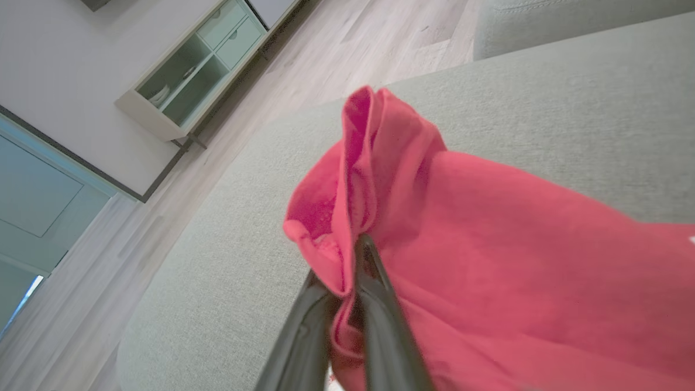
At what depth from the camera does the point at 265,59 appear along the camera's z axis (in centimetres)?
242.3

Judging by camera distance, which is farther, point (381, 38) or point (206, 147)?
point (206, 147)

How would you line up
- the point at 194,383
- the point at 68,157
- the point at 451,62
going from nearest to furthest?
the point at 194,383
the point at 451,62
the point at 68,157

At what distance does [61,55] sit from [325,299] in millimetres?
2372

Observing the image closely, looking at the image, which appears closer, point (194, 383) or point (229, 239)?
point (194, 383)

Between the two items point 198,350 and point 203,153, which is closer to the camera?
point 198,350

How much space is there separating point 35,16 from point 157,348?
221.3 cm

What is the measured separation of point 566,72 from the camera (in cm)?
22.3

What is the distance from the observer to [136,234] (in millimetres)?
1713

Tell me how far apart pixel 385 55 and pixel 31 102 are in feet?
6.332

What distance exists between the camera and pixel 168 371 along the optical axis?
0.900 feet

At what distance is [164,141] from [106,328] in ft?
4.235

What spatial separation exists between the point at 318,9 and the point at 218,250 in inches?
104.58

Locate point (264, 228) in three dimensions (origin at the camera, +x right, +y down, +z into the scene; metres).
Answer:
(-0.090, 0.036, 0.307)

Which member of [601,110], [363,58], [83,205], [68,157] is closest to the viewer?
[601,110]

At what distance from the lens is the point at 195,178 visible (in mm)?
1710

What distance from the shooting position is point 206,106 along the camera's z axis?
6.124ft

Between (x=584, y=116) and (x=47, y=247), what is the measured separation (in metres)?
3.015

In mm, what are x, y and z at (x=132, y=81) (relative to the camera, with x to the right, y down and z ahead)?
(-1382, -736, 1853)

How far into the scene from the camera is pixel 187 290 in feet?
1.087

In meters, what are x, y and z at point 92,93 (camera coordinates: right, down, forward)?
(-1.544, -0.616, 1.716)

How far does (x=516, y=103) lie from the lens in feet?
0.740

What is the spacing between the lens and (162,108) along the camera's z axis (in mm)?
1773
